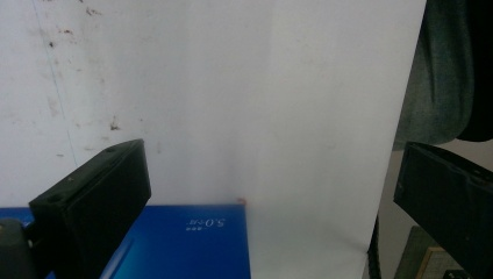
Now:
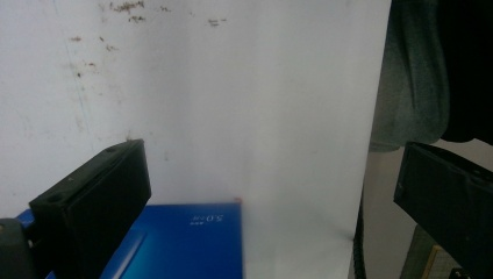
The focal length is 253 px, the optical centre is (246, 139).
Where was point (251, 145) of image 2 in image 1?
[260, 138]
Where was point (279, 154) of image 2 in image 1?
[292, 148]
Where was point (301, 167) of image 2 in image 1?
[316, 165]
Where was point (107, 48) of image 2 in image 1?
[87, 11]
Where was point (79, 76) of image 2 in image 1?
[52, 46]
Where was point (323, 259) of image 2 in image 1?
[334, 269]
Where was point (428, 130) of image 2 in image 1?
[446, 128]
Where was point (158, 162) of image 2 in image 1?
[149, 155]
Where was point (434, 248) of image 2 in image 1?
[429, 249]
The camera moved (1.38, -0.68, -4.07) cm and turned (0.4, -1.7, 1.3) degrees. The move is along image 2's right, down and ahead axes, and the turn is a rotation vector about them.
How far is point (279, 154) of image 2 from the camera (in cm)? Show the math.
Match in image 1: (292, 148)
Lens distortion: small
Corrected for the turn = (292, 148) rotated by (-0.4, 1.7, -1.3) degrees = (300, 149)
Parallax in x = 300 - 279 = 21 px
Pixels from centre = 300 - 246 = 54 px
Depth = (focal length × move right - pixels from centre × move ahead) / parallax = (253 × 1.38 - 54 × (-4.07)) / 21 = (349.14 - (-219.78)) / 21 = 568.92 / 21 = 27.1 cm
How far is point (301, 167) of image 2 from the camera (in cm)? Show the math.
Match in image 1: (316, 165)
Lens distortion: small
Corrected for the turn = (316, 165) rotated by (-0.4, 1.7, -1.3) degrees = (325, 165)
Parallax in x = 325 - 301 = 24 px
Pixels from centre = 325 - 246 = 79 px
Depth = (focal length × move right - pixels from centre × move ahead) / parallax = (253 × 1.38 - 79 × (-4.07)) / 24 = (349.14 - (-321.53)) / 24 = 670.67 / 24 = 27.9 cm
